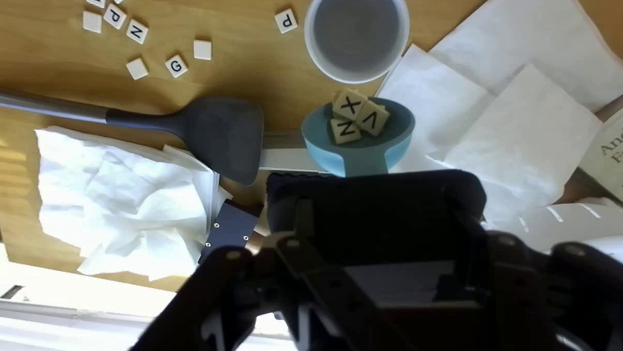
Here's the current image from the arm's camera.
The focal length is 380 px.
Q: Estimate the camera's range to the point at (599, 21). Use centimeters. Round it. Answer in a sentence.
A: The point at (599, 21) appears at a camera distance of 37 centimeters.
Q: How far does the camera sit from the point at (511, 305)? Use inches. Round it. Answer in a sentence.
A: The estimated depth of the point at (511, 305) from the camera is 3 inches.
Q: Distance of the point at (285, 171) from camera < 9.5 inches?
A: No
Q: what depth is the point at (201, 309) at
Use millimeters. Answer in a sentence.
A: From the lens, the point at (201, 309) is about 92 millimeters away.
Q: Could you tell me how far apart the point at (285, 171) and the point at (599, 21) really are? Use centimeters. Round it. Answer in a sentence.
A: Going straight from the point at (285, 171) to the point at (599, 21) covers 34 centimeters.
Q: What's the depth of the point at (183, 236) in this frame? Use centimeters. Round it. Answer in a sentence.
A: The distance between the lens and the point at (183, 236) is 47 centimeters.
